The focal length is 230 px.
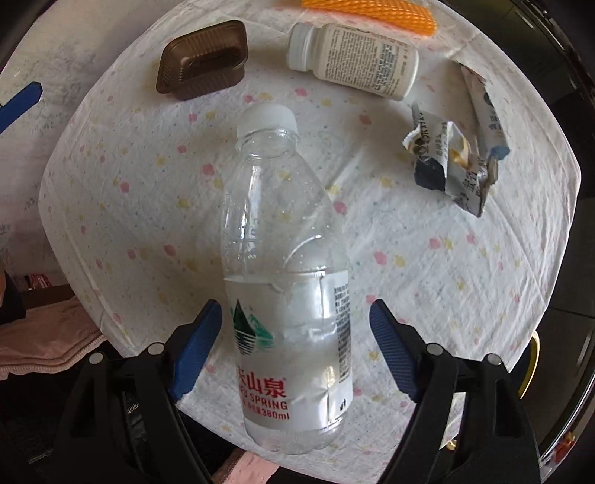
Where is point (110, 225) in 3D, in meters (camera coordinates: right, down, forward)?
(-0.149, -0.015, 0.140)

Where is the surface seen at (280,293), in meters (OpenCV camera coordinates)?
(-0.005, 0.018, 0.081)

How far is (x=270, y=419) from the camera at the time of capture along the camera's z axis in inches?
3.05

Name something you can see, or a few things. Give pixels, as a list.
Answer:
- clear plastic water bottle (286, 283)

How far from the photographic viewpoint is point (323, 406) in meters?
0.079

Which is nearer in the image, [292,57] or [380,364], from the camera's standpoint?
[292,57]

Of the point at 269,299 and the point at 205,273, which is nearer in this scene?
the point at 269,299

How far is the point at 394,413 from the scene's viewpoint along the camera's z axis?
0.139 meters

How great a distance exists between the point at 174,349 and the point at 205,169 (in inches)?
4.45

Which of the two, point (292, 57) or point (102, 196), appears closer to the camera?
point (292, 57)

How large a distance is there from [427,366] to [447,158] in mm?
123

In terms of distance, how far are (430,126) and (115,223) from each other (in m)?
0.239

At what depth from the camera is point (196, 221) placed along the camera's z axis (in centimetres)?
13.9

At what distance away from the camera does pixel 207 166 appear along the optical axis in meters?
0.139

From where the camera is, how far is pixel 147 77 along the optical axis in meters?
0.139

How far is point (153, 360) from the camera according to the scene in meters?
0.064

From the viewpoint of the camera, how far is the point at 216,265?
0.140 metres
